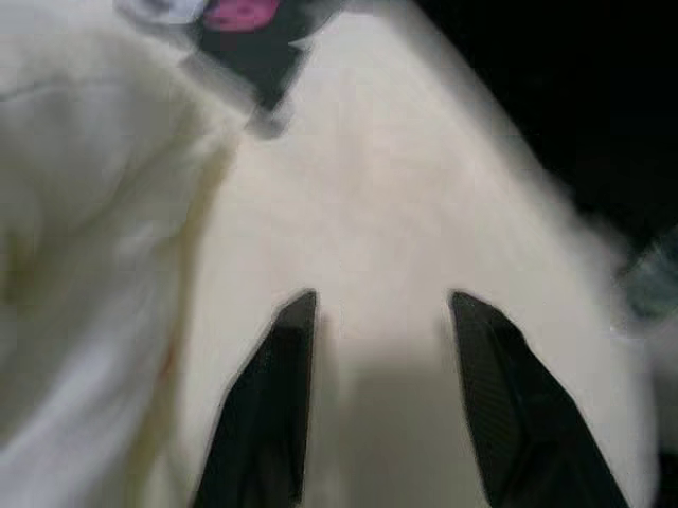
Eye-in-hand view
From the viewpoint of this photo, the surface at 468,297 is 10 cm away.
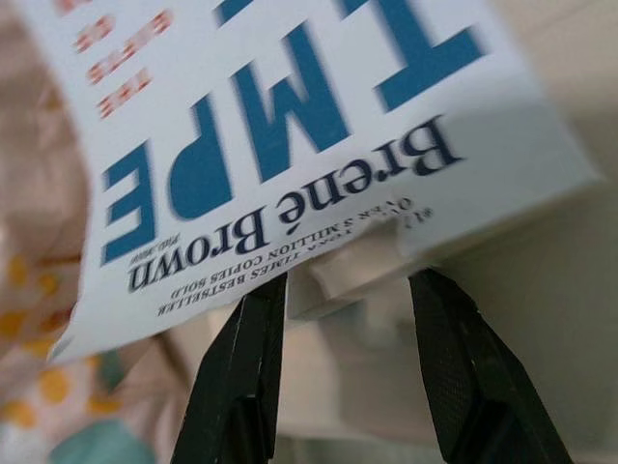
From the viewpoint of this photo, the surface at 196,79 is 12 cm away.
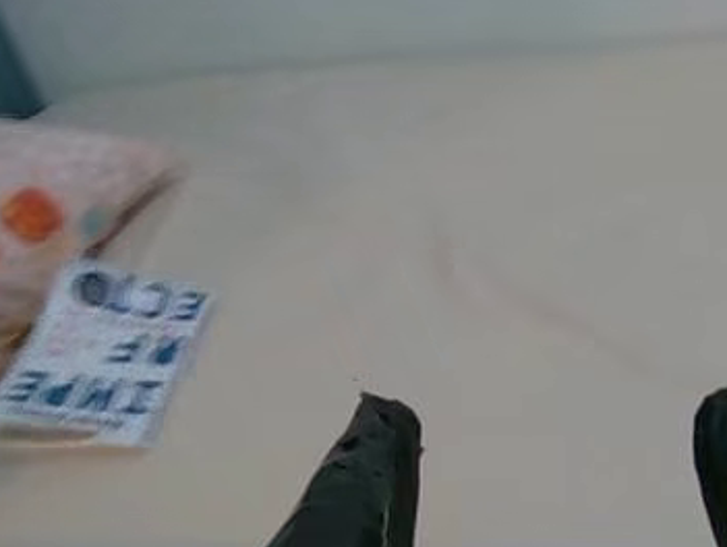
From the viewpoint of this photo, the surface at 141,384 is 77 cm away.
